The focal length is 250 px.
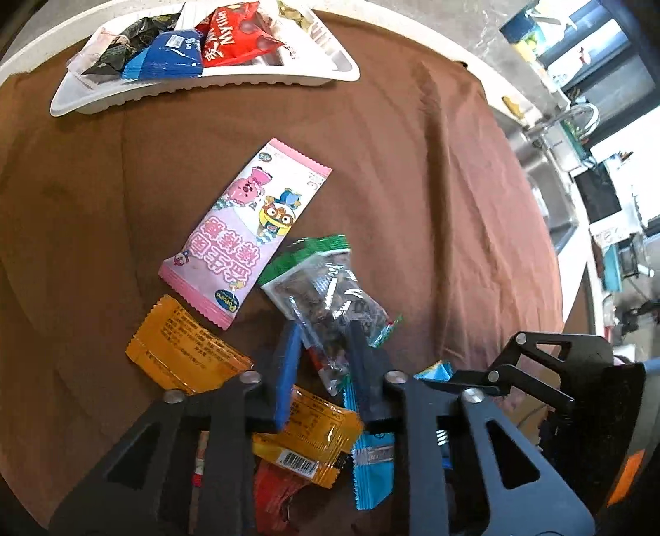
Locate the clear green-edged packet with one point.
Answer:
(330, 297)

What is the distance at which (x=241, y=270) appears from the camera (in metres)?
0.14

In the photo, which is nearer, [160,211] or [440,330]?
[160,211]

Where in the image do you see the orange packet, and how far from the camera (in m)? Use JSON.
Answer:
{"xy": [186, 351], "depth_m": 0.119}

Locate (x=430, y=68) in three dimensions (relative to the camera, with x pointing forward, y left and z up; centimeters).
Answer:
(33.5, -19.3, 36.4)

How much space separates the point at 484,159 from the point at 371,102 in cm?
20.4

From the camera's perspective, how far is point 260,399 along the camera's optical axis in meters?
0.07

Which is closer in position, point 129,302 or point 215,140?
point 129,302

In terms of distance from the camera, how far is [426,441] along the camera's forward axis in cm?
5.0

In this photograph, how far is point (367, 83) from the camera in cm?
24.4

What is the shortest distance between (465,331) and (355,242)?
13.4 cm

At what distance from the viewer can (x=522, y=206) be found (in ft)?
1.10

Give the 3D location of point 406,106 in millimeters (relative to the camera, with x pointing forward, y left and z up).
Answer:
(259, -100, 196)

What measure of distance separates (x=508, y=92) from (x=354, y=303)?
944 millimetres

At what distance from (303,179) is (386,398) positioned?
0.499 feet

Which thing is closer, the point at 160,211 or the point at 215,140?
the point at 160,211

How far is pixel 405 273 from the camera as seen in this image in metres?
0.19

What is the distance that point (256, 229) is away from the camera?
15.5 cm

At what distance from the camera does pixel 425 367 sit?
181 mm
